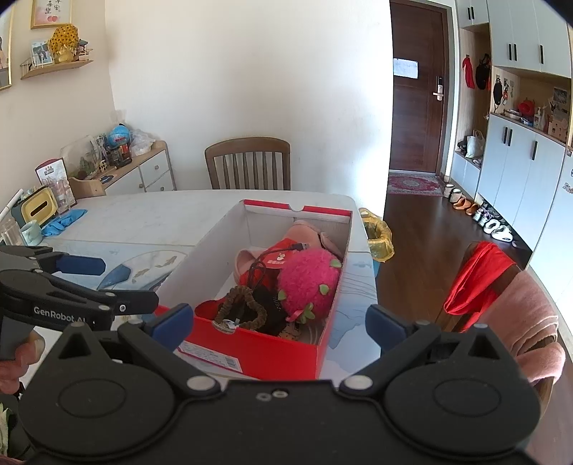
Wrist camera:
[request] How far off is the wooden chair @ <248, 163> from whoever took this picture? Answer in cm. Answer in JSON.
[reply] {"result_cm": 135.4}
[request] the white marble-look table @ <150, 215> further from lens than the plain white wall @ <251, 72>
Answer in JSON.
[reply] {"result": false}
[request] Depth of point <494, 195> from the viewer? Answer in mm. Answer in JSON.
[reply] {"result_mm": 1753}
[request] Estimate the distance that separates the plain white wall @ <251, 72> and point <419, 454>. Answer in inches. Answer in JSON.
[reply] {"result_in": 57.1}
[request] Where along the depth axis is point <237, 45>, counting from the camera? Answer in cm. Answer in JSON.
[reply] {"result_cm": 105.6}
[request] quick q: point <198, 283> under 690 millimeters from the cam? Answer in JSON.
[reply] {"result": true}
